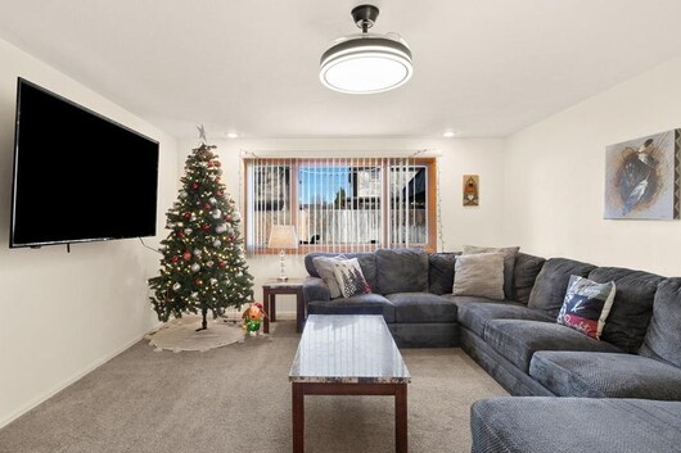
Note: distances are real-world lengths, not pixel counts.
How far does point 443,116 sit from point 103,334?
4003 mm

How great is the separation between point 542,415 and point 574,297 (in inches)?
64.4

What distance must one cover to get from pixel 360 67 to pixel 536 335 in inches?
82.7

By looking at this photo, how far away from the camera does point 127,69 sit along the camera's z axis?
9.01 feet

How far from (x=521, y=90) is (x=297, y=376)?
3.00m

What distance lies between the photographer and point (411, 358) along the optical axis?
352 cm

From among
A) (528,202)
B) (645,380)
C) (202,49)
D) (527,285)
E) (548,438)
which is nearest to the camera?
(548,438)

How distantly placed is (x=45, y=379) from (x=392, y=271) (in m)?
3.32

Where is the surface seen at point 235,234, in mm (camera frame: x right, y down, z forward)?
(-1208, 87, 4293)

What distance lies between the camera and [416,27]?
2210 millimetres

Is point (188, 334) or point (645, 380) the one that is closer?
point (645, 380)

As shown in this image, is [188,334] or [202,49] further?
[188,334]

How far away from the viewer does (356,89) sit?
2.24 meters

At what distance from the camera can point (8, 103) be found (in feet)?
7.58

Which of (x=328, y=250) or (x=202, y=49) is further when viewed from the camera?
(x=328, y=250)

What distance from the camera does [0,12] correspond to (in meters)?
1.97

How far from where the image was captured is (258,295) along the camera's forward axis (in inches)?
200

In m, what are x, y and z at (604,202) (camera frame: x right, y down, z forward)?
(2.29, -0.21, 3.36)

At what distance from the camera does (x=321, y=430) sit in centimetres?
227

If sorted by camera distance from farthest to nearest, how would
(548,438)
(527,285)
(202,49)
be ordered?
(527,285), (202,49), (548,438)

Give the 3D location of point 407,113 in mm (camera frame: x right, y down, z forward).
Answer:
(705, -1194, 3985)

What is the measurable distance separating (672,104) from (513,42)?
130 cm

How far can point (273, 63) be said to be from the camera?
2.67m
